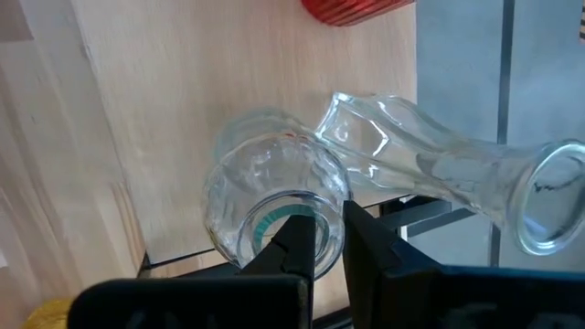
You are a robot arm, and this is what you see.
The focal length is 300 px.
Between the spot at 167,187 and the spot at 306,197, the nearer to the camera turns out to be the spot at 306,197.
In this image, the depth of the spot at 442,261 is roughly 1760 mm.
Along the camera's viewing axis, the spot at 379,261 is 65 mm out.
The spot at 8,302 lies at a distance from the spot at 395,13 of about 431 mm.
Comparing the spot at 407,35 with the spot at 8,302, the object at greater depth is the spot at 8,302.
